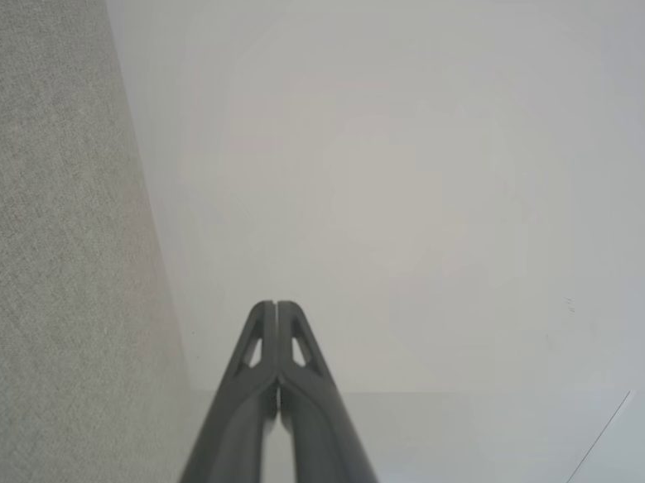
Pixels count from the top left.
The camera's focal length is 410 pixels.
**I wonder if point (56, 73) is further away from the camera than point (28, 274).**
Yes

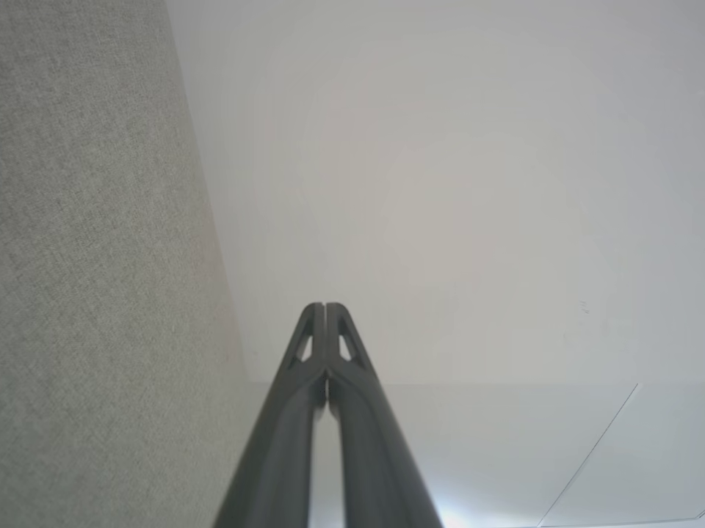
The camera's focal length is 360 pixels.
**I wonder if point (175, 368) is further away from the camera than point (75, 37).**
Yes

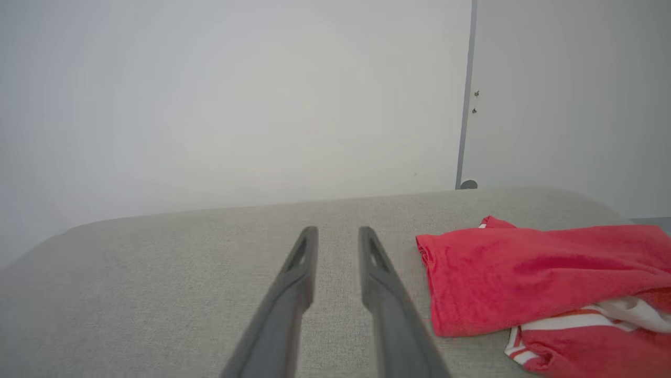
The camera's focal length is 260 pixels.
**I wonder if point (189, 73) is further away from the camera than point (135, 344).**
Yes

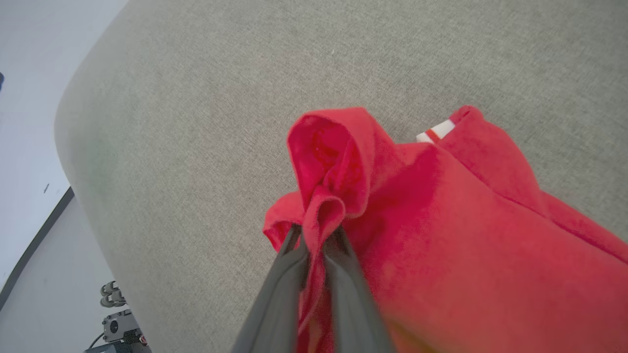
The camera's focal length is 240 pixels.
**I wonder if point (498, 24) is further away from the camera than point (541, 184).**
Yes

